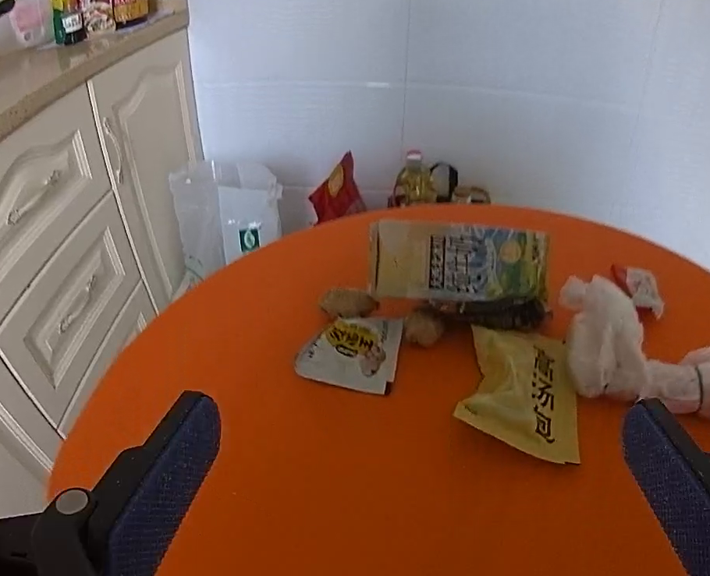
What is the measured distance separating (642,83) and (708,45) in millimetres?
211

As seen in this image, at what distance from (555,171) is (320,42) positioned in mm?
696

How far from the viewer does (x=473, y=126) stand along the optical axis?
1.138m

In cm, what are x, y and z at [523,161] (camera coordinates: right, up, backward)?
(43.8, 32.7, -117.4)

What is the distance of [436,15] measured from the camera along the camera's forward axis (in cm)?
95.9

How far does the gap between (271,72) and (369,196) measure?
0.444 metres

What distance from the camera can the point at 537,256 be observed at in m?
0.375

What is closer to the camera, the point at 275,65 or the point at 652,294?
the point at 652,294

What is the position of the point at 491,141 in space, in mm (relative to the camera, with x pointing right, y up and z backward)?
(346, 372, -1154)

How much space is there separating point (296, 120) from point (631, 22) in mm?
890

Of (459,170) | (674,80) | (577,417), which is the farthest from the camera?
(459,170)

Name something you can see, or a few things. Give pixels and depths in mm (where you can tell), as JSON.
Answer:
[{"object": "rolled white plastic bag", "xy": [679, 389], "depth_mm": 299}, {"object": "oil bottle", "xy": [417, 179]}, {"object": "small red-white sachet", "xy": [640, 288]}, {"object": "round orange table", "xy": [386, 558]}, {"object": "yellow packet", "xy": [527, 394], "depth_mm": 336}, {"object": "red bag", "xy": [339, 191]}]

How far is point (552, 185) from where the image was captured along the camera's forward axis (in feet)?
3.955

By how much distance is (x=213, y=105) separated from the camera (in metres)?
1.241

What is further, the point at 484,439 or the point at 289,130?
the point at 289,130

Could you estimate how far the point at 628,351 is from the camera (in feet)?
1.055

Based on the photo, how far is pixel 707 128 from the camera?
972mm

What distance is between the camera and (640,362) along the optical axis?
317 mm
